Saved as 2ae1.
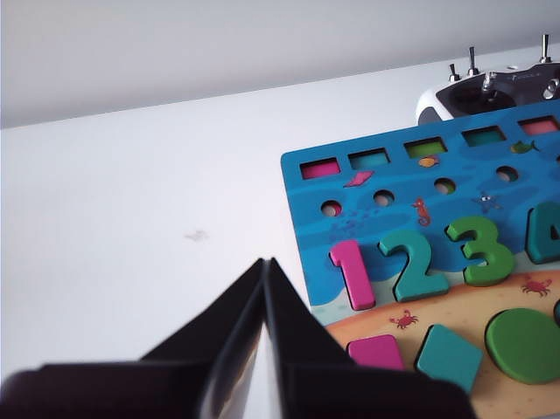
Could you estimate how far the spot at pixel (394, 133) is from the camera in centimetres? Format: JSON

{"value_cm": 26.4}

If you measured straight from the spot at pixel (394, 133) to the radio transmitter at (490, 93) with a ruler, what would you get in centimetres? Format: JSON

{"value_cm": 10.9}

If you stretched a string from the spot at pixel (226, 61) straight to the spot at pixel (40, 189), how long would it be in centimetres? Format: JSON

{"value_cm": 26.1}

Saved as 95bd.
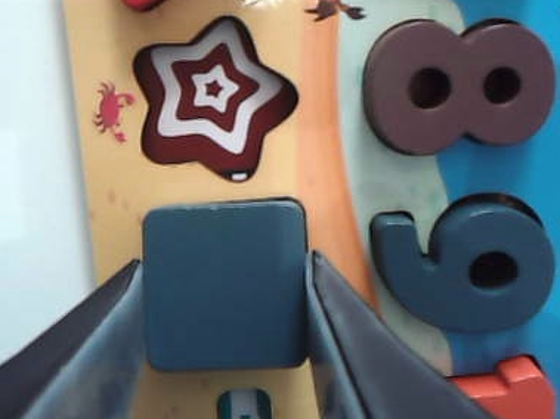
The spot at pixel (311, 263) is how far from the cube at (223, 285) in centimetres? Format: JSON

{"value_cm": 1.7}

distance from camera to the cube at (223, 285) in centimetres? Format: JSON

{"value_cm": 12.8}

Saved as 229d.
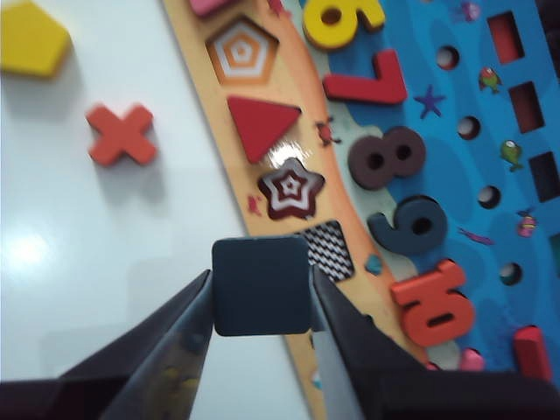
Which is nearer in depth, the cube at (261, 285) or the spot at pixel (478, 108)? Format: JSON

{"value": "cube at (261, 285)"}

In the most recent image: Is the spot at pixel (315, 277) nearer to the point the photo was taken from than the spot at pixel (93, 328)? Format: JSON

{"value": true}

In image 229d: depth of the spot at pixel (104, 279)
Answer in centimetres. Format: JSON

{"value_cm": 18.8}

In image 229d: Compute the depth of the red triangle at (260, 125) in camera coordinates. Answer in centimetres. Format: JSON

{"value_cm": 19.1}

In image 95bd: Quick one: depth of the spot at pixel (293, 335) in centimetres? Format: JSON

{"value_cm": 12.9}

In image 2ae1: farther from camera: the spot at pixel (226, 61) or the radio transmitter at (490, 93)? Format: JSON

{"value": "spot at pixel (226, 61)"}

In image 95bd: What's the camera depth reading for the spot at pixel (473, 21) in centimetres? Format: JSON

{"value_cm": 13.6}

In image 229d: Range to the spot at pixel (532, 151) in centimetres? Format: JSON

{"value_cm": 20.9}

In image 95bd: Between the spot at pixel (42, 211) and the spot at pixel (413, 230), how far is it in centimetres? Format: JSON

{"value_cm": 7.9}

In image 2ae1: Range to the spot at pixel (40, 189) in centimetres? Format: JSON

{"value_cm": 38.5}

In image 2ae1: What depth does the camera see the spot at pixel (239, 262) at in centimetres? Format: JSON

{"value_cm": 27.7}

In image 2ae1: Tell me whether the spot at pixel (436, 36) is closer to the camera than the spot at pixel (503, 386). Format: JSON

{"value": false}

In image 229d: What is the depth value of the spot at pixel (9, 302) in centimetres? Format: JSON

{"value_cm": 17.6}

